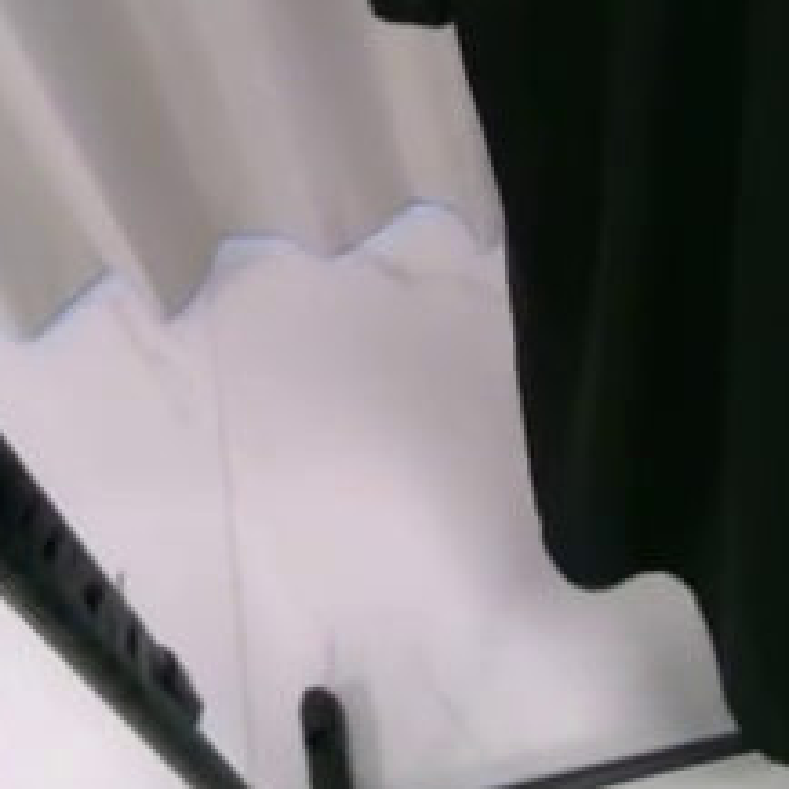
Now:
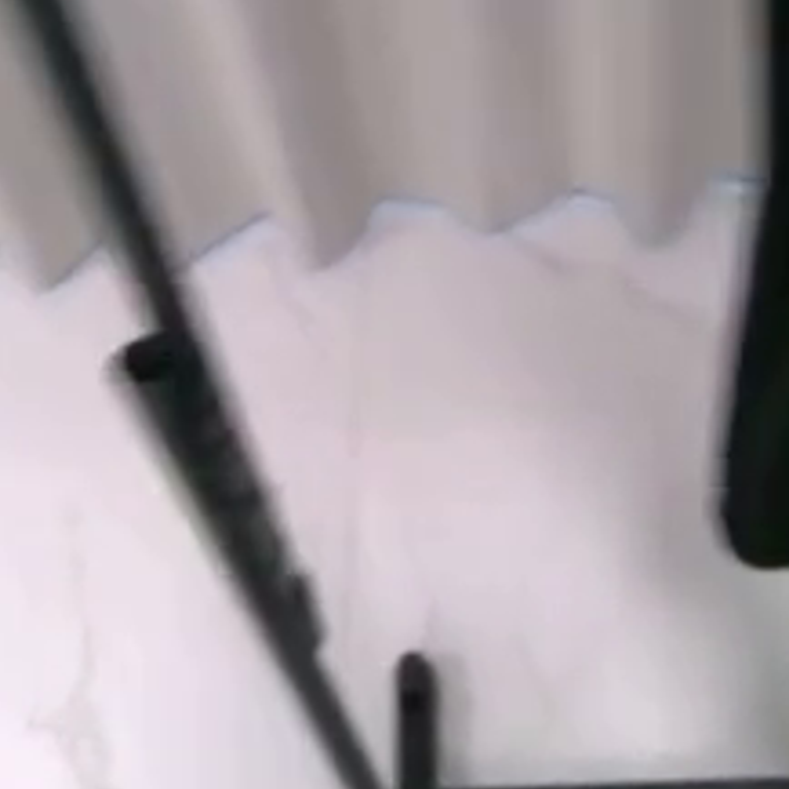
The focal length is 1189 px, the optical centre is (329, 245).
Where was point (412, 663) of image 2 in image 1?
[315, 699]
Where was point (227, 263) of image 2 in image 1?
[75, 327]
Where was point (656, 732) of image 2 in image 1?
[559, 720]
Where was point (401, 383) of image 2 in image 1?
[268, 419]
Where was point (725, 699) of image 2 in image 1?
[616, 677]
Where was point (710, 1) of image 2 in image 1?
hidden
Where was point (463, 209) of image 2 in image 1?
[305, 235]
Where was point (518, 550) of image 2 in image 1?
[403, 567]
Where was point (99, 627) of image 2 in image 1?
out of view
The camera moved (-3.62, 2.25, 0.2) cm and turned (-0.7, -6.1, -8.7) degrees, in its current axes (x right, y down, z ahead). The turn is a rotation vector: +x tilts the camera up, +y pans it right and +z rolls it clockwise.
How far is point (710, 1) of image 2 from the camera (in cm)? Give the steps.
Same point in image 1: hidden, so can't triangulate
Depth ≈ 121.3 cm
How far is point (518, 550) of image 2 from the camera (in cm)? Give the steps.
Same point in image 1: (403, 567)
Lens distortion: small
Without the rotation = (403, 567) rotated by (0.7, 6.1, 8.7) degrees = (481, 572)
Disparity in x = 481 − 518 = -37 px
Pixels from centre = 481 − 329 = 152 px
Depth = (focal length × move right − pixels from centre × move ahead) ÷ disparity = (1189 × (-3.62) − 152 × 0.2) ÷ (-37) = (-4304.18 − 30.4) ÷ (-37) = -4334.58 ÷ (-37) = 117.2 cm
